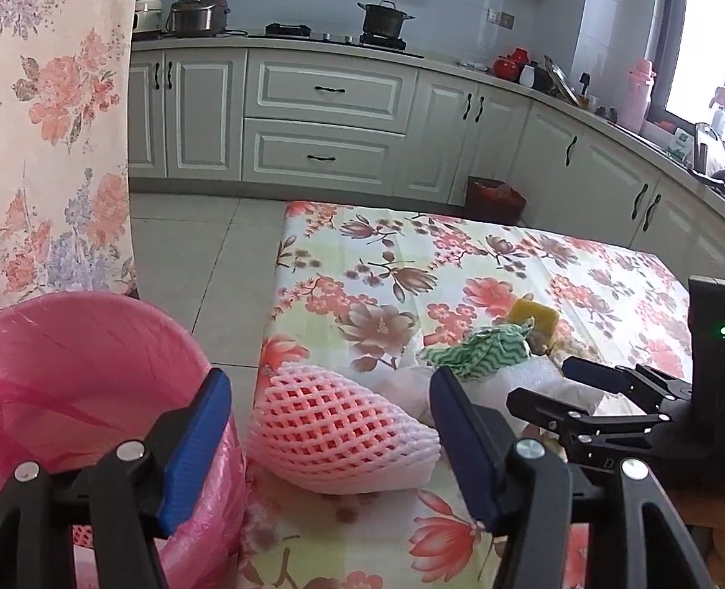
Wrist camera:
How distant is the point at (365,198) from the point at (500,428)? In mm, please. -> 1828 millimetres.
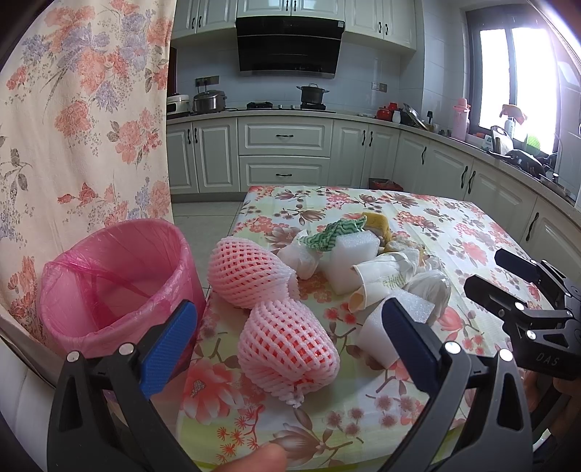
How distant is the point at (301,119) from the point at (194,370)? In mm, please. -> 1729 millimetres.
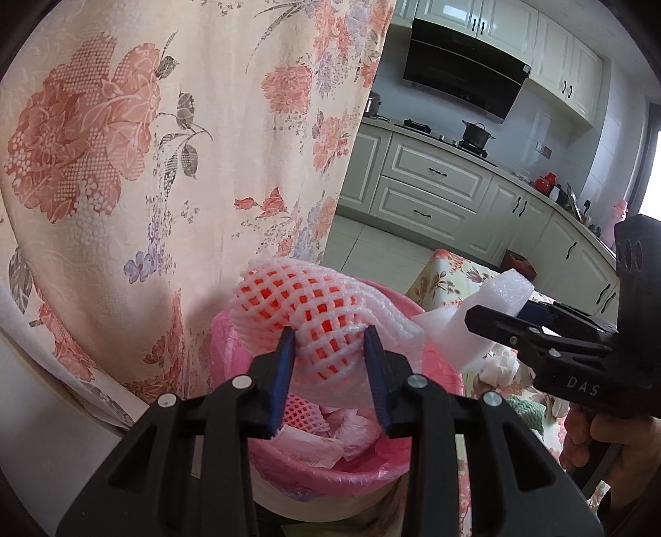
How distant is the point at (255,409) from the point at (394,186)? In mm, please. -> 1795 millimetres.
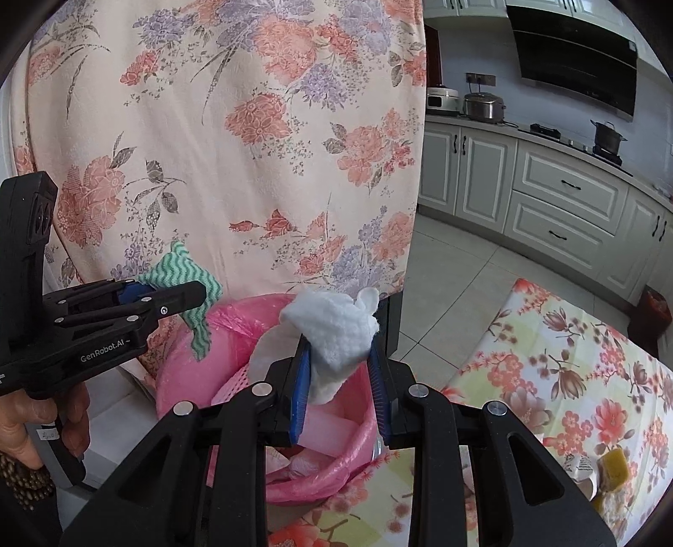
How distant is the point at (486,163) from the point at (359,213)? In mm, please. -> 1336 millimetres.
